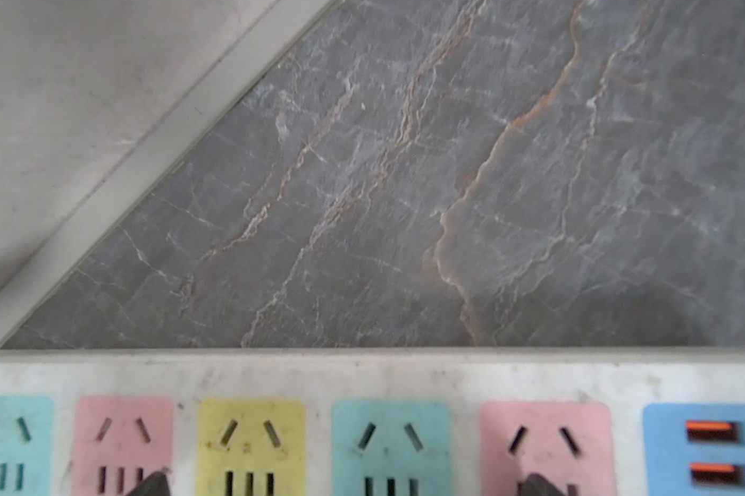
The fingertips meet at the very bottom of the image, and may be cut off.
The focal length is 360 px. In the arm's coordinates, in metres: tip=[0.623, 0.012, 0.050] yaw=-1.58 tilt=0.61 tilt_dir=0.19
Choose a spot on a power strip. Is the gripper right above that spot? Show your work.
Power strip: pixel (349, 463)
Where the gripper would land: (357, 475)
Gap right in the image ≈ -0.002 m
Gap up in the image ≈ 0.003 m
Image right, in the arm's axes = (cos(yaw), sin(yaw)) = (cos(-1.58), sin(-1.58)) = (-0.009, -1.000)
Image up, in the arm's axes = (-sin(yaw), cos(yaw)) = (1.000, -0.009)
Move = gap right × image right + gap up × image up = -0.002 × (-0.009, -1.000) + 0.003 × (1.000, -0.009) = (0.003, 0.002) m
New position = tip + move = (0.623, 0.012) + (0.003, 0.002) = (0.626, 0.014) m
Distance to move = √(0.003² + 0.002²) = 0.004 m
Lined up (within 0.02 m)? 0.004 < 0.02, so yes
